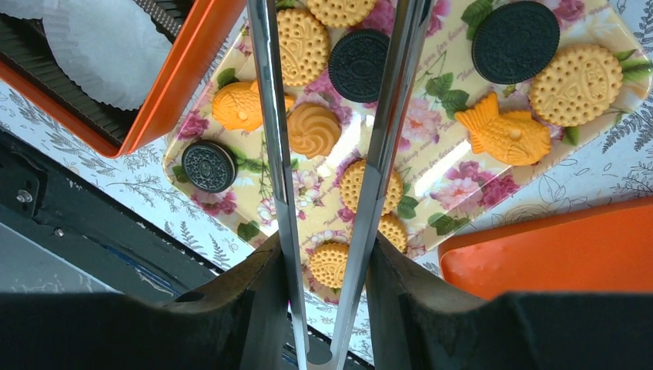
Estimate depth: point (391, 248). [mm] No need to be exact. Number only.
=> 109
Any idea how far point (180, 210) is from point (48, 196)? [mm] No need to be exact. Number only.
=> 153
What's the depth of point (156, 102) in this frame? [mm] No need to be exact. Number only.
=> 215
